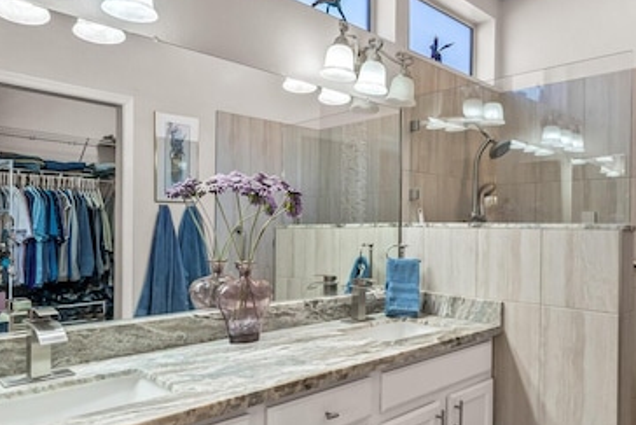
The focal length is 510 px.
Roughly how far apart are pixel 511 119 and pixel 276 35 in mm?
1248

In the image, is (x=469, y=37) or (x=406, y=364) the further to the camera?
(x=469, y=37)

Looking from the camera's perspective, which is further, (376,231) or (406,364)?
(376,231)

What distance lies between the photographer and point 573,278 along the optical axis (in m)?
1.95

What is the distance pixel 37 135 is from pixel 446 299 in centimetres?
175

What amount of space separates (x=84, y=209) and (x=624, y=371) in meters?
2.00

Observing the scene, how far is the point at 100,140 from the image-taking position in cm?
173

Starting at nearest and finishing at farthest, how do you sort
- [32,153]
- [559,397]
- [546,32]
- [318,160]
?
[32,153] < [559,397] < [318,160] < [546,32]

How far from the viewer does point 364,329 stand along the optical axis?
7.12ft

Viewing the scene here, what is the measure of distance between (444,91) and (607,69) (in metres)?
0.84

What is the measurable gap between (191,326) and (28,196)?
0.66 meters

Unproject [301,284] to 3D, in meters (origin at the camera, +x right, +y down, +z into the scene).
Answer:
(-0.06, 0.32, 2.25)

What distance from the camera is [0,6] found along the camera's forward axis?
1.60m

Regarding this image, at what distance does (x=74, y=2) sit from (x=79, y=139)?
1.45 ft

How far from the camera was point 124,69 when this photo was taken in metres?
1.79

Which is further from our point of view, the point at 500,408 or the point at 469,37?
the point at 469,37

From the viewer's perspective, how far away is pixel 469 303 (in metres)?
2.30

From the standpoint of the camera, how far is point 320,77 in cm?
240

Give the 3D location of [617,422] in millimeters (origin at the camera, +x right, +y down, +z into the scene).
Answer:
(1150, 805, 1800)

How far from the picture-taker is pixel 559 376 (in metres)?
1.97

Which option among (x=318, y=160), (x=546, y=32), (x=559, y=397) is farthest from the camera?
(x=546, y=32)

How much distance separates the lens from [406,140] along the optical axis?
272cm

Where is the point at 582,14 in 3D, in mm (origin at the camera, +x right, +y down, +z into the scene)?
(1648, -1222, 3051)
